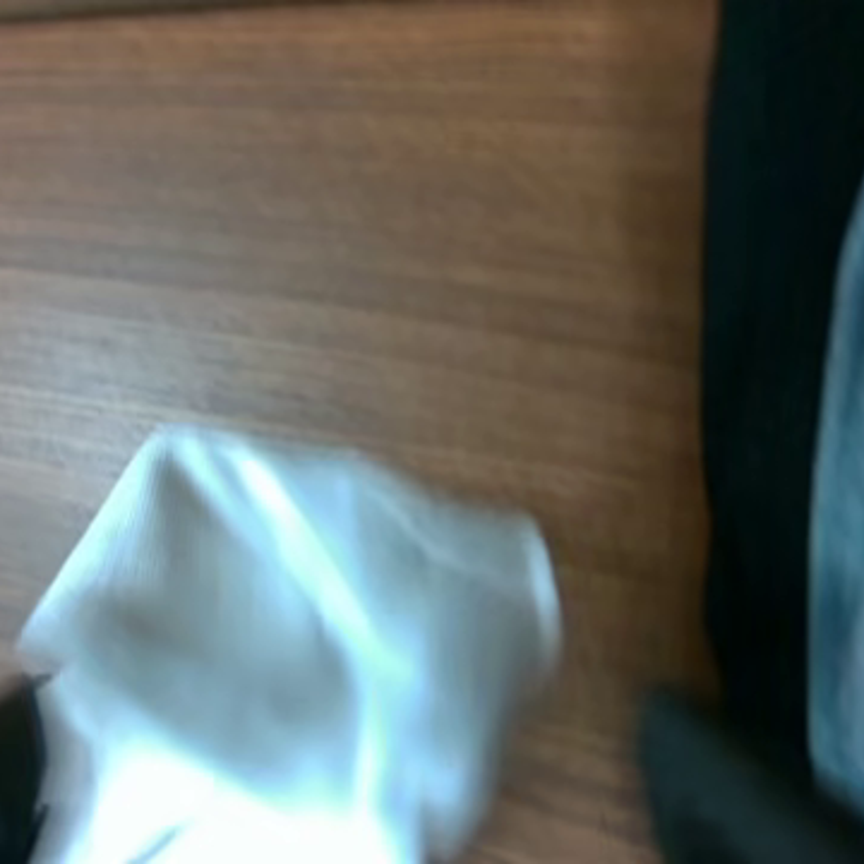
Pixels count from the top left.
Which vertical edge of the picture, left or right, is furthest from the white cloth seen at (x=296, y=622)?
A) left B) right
B) right
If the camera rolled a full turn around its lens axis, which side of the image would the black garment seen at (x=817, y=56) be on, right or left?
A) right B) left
A) right
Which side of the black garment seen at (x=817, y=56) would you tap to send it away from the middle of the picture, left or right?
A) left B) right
A) left
